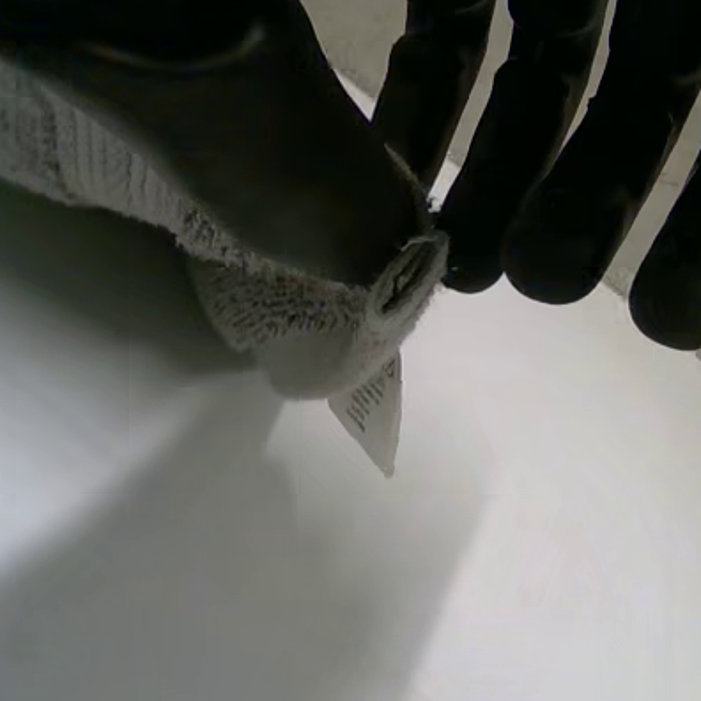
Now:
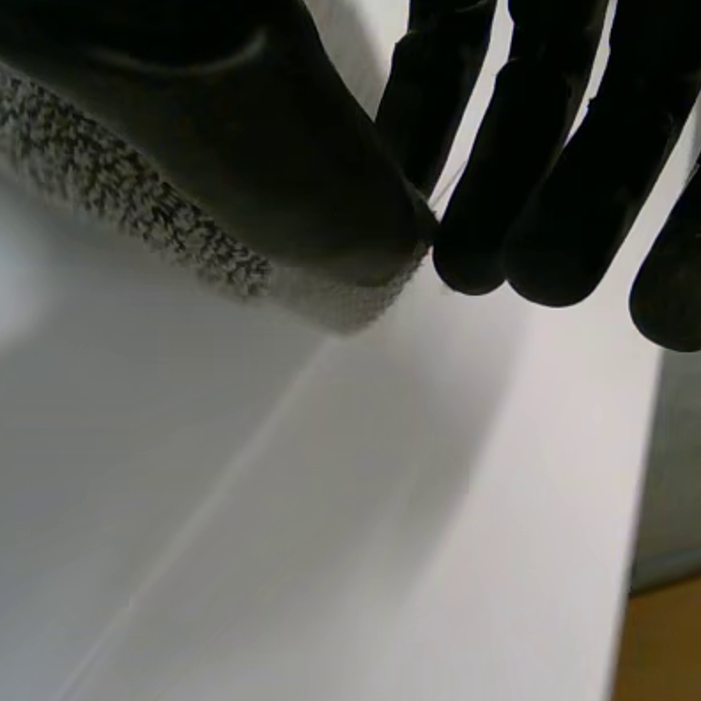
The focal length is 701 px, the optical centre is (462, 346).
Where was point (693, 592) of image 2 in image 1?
out of view
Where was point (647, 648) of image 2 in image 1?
out of view
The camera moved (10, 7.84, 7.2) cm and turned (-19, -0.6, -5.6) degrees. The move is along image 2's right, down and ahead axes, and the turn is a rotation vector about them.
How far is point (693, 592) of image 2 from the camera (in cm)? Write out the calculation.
In image 1: out of view, so can't triangulate
Depth by eye ≈ 91.4 cm
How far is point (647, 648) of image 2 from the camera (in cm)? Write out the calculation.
In image 1: out of view, so can't triangulate
Depth by eye ≈ 88.8 cm
